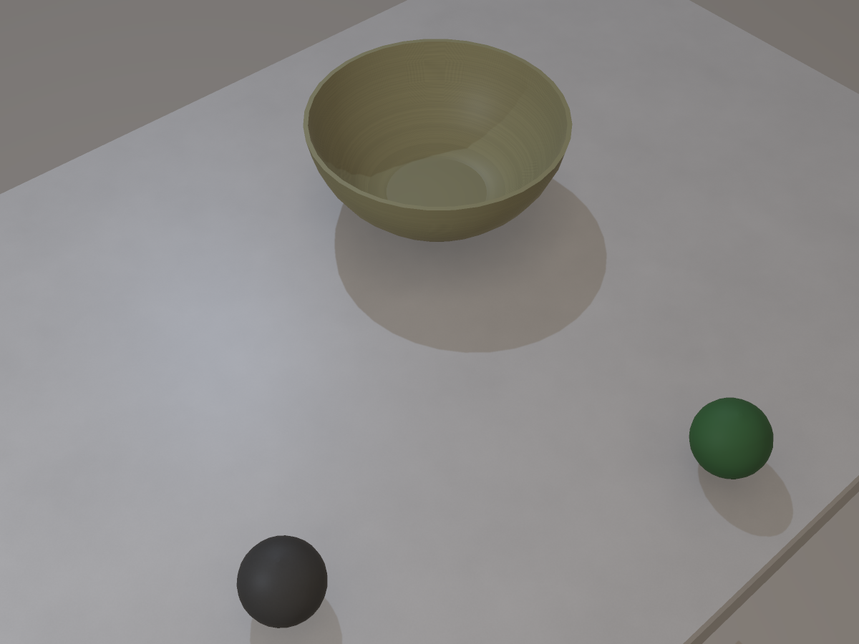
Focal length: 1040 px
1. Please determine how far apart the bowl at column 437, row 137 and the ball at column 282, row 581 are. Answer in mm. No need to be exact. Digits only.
358
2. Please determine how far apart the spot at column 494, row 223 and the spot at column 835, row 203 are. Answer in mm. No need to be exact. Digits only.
245
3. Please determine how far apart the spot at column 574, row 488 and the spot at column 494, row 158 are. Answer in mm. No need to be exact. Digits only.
256
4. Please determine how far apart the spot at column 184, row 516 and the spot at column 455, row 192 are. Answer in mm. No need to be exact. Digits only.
283
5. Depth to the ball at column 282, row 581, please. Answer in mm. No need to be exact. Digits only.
474
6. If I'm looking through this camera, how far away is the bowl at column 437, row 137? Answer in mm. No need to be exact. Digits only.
724
